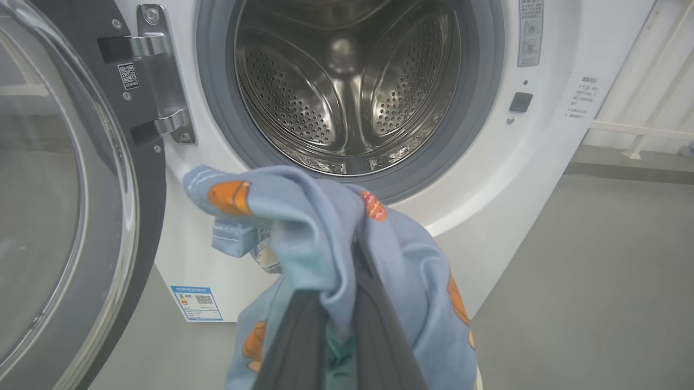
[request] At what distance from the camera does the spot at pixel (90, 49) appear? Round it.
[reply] 7 in
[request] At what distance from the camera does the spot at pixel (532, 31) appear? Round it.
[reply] 11 in
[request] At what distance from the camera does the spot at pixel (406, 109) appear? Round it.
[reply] 25 in
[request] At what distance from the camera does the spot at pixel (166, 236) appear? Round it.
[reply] 15 in
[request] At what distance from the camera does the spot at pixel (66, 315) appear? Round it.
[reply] 7 in
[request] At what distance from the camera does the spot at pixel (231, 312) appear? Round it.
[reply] 20 in
